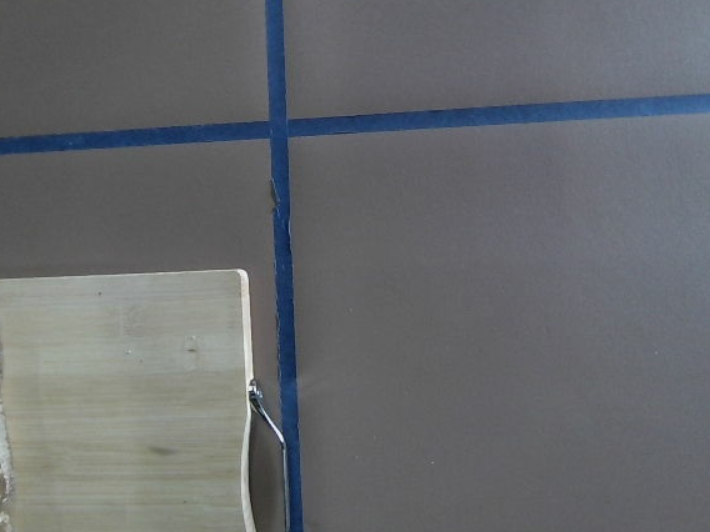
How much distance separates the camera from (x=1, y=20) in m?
0.340

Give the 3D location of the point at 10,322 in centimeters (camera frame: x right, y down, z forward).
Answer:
(-19.6, 3.2, 32.5)

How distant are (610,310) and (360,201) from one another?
15.1 centimetres

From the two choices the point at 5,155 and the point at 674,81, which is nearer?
the point at 674,81

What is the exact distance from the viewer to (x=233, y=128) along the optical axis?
1.089 feet

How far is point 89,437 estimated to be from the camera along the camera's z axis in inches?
12.68

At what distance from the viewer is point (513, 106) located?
32.4cm

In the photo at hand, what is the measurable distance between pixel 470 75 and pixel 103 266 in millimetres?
238

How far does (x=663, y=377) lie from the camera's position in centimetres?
32.0

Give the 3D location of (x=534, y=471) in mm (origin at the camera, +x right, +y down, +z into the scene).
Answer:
(100, 115, 324)

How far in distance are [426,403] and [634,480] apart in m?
0.121

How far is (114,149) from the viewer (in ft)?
1.103

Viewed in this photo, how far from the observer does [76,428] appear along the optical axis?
322mm

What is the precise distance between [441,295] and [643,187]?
0.410 feet

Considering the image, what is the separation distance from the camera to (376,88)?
0.328m

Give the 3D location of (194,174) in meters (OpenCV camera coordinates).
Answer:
(-0.093, -0.053, 0.333)

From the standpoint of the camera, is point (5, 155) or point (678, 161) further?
point (5, 155)

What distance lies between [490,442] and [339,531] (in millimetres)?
100

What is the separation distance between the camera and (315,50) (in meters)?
0.329

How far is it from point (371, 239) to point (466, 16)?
0.136m
